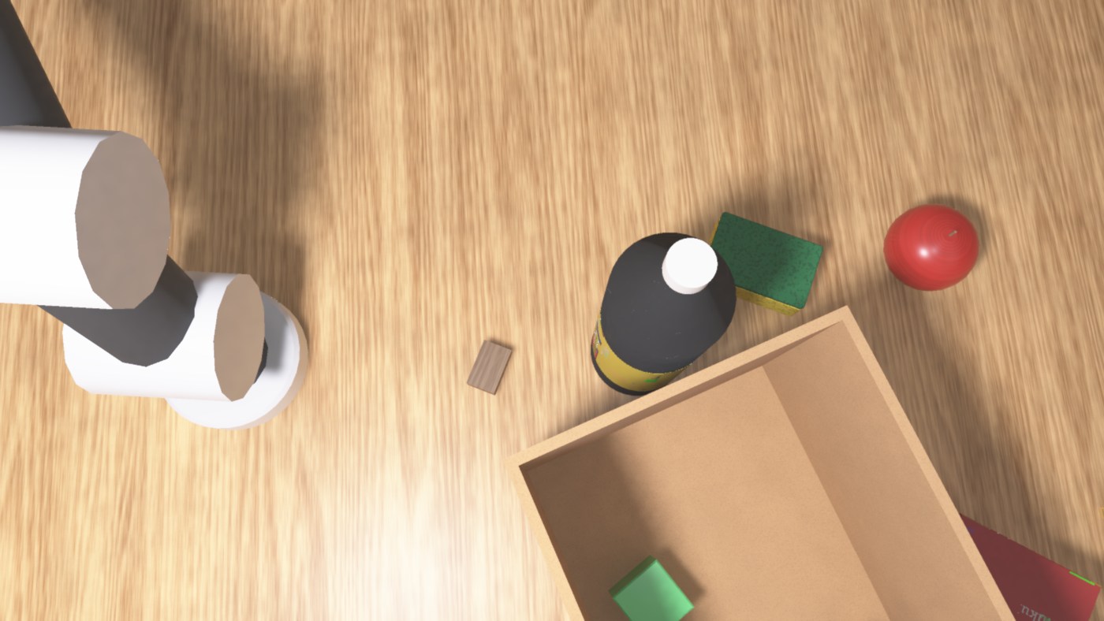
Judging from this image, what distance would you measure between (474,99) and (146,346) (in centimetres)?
41.6

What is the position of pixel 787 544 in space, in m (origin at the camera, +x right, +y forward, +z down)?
(0.214, 0.735, 0.213)

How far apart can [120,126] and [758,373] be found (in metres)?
0.686

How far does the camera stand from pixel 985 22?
0.851 m

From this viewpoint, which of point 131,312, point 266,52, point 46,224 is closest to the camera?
point 46,224

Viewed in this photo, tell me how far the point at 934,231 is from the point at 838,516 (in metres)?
0.272

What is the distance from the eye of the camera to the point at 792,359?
683 mm

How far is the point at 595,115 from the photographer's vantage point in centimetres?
82.7

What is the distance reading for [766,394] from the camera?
764 mm

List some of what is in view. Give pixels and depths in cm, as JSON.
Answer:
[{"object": "block", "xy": [489, 367], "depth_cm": 75.6}, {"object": "sponge", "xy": [766, 263], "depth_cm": 75.3}]

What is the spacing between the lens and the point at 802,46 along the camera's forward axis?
33.25 inches

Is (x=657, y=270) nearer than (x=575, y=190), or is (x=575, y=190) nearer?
(x=657, y=270)

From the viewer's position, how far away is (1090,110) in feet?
2.722

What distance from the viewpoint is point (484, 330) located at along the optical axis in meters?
0.779

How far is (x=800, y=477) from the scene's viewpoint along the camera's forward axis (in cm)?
74.8

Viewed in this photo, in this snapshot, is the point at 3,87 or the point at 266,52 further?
the point at 266,52

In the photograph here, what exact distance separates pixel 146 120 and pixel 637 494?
61.8cm

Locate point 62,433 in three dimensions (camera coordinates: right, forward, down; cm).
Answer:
(-45.9, 75.8, 11.6)
